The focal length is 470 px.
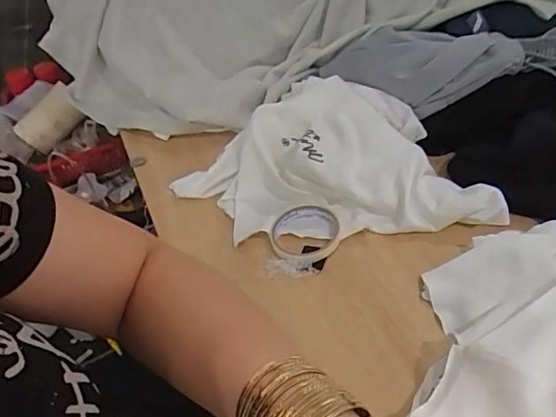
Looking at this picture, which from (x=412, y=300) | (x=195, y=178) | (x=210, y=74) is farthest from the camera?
(x=210, y=74)

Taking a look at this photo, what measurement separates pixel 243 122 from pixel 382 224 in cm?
29.6

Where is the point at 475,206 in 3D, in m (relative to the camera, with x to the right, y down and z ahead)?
(0.232, -0.002, 0.531)

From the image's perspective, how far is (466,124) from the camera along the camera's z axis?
24.92 inches

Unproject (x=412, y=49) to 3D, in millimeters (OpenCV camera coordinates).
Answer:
(187, -219, 651)

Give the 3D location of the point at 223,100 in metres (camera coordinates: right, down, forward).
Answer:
(-0.079, -0.162, 0.743)

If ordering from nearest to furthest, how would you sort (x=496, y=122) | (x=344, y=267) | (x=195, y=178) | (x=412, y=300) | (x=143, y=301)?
(x=143, y=301)
(x=412, y=300)
(x=344, y=267)
(x=496, y=122)
(x=195, y=178)

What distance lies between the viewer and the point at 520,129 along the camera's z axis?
58.9 cm

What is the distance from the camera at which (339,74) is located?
0.732 metres

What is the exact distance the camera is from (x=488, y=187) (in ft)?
1.763

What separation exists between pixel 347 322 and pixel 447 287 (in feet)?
0.377

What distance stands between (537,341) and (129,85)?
0.749m

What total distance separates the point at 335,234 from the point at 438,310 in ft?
0.512

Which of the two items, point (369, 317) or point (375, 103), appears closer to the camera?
point (369, 317)

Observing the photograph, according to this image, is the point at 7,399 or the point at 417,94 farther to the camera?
the point at 417,94

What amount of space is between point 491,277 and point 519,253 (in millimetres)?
40

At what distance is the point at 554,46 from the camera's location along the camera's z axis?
635 millimetres

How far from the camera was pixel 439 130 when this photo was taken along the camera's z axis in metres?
0.649

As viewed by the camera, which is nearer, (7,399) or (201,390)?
(7,399)

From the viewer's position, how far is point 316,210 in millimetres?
611

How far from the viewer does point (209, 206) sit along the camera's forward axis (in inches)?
26.47

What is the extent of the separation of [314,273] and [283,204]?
132 millimetres

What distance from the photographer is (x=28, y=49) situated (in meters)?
2.142
